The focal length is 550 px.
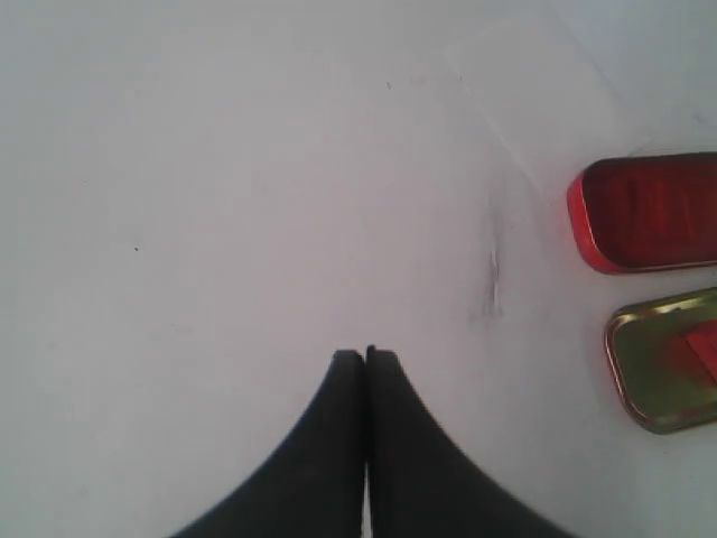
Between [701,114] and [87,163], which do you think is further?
[701,114]

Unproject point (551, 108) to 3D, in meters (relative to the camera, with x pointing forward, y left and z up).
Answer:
(0.425, -0.149, 0.104)

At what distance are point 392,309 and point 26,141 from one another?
26.6 centimetres

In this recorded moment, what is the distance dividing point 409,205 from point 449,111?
0.085 meters

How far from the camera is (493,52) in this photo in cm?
43.4

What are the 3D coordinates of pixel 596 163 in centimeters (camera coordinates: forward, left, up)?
(40.4, -17.4, 5.9)

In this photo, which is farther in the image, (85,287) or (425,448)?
(85,287)

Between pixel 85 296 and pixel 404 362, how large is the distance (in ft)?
0.663

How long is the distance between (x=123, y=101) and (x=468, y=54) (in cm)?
25.8

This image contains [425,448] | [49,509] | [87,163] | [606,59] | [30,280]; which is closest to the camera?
[425,448]

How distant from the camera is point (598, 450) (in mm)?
352

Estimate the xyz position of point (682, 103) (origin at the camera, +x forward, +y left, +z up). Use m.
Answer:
(0.444, -0.260, 0.112)

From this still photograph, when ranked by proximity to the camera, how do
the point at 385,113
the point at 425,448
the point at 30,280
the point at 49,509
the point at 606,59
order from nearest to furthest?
the point at 425,448 < the point at 49,509 < the point at 30,280 < the point at 385,113 < the point at 606,59

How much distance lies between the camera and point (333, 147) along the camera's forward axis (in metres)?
0.396

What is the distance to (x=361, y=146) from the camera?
1.308ft

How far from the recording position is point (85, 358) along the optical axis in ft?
1.083

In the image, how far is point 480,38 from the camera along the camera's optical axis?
0.437 meters

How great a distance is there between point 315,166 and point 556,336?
0.201 metres

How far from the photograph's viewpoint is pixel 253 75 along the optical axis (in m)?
0.407

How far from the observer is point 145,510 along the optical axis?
1.016ft

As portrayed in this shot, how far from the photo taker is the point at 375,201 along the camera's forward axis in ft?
1.264

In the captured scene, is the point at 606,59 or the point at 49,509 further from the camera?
the point at 606,59

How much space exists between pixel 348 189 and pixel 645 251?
0.688 ft
